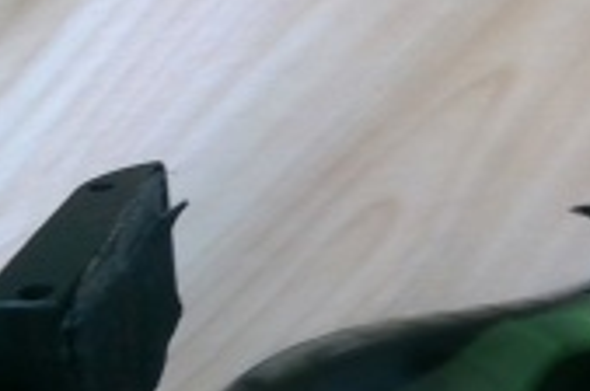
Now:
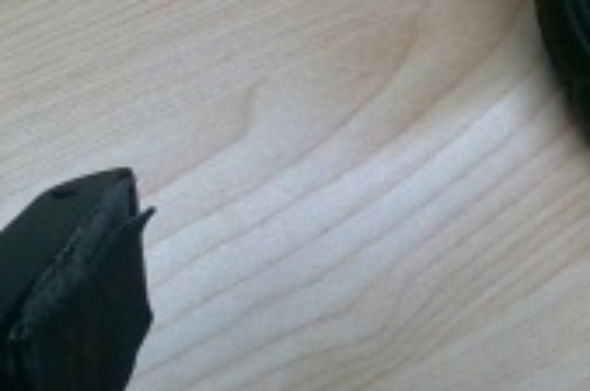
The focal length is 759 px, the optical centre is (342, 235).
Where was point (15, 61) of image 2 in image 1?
out of view
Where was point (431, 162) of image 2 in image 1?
[47, 49]
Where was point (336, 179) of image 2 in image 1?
out of view
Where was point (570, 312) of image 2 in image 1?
[218, 154]
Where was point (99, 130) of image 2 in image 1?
out of view
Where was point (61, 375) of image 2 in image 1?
on the gripper
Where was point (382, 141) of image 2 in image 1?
out of view
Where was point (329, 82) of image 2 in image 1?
out of view
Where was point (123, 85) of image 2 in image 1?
out of view
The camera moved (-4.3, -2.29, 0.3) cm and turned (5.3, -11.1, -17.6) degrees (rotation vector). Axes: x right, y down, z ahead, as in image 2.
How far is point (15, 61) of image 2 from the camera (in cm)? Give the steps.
Match in image 1: out of view, so can't triangulate
Estimated depth: about 20.0 cm
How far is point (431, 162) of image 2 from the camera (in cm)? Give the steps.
Match in image 1: (47, 49)
Lens distortion: small
With the camera's turn undone = (47, 49) rotated by (-5.3, 11.1, 17.6) degrees = (262, 75)
Disparity in x = 262 - 431 = -169 px
Pixels from centre = 262 - 342 = -80 px
Depth = (focal length * move right - pixels from centre * move ahead) / disparity = (759 * (-4.3) - (-80) * 0.3) / (-169) = (-3263.7 - (-24)) / (-169) = -3239.7 / (-169) = 19.2 cm
